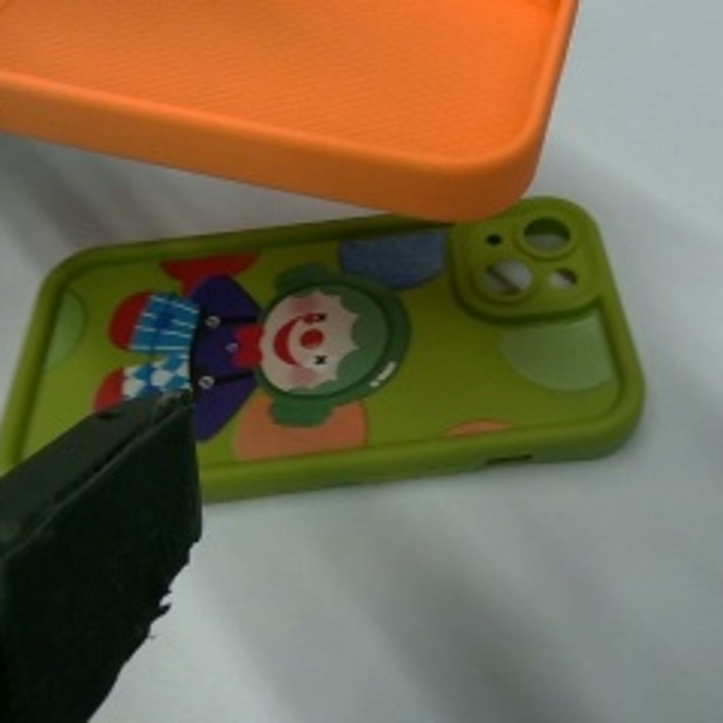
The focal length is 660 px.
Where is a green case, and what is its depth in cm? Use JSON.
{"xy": [393, 347], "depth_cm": 16.2}
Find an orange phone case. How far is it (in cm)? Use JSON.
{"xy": [359, 100], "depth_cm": 12.1}
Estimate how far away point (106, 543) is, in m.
0.07
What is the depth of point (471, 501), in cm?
15.1
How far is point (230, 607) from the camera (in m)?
0.14
